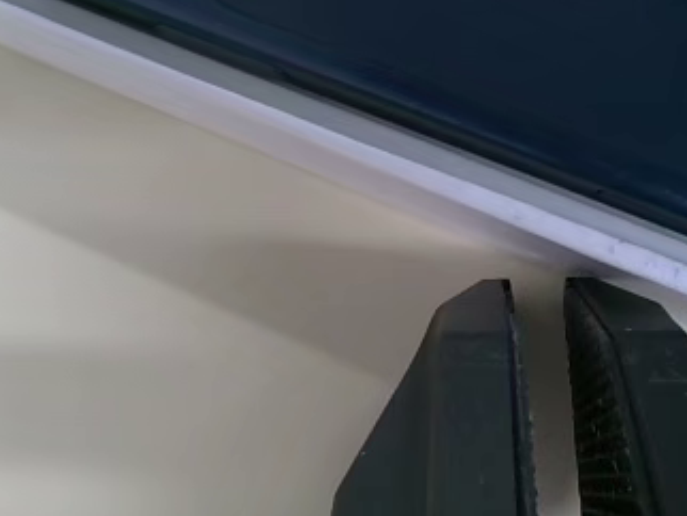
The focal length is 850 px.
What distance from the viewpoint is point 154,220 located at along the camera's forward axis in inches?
4.53

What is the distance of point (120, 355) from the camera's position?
0.112 m

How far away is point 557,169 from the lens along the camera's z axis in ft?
0.275

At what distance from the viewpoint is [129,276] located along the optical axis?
114 mm

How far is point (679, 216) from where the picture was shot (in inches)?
3.18

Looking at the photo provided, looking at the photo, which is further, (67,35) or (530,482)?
(67,35)

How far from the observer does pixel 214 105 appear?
0.103 metres

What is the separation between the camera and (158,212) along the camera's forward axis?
115mm

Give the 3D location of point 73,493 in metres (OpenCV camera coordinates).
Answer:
(-0.033, 0.029, 0.109)

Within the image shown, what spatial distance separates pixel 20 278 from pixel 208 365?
1.14 inches

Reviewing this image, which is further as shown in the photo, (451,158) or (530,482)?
(451,158)

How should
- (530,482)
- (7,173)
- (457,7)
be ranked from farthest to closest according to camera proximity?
(7,173), (457,7), (530,482)

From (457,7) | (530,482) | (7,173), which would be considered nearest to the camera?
(530,482)

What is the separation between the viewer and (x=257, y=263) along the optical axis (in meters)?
0.111

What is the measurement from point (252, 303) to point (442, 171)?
33 millimetres

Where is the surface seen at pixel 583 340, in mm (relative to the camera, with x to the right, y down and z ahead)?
(24, 8, 81)

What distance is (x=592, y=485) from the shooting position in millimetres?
76

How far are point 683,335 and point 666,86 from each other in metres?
0.027

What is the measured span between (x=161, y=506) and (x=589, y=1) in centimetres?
7.7

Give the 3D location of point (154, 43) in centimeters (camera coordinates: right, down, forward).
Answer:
(-2.1, -2.5, 10.0)

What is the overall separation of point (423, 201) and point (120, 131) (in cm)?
4.7

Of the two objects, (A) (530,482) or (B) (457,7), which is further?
(B) (457,7)

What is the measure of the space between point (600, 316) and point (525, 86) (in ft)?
0.083
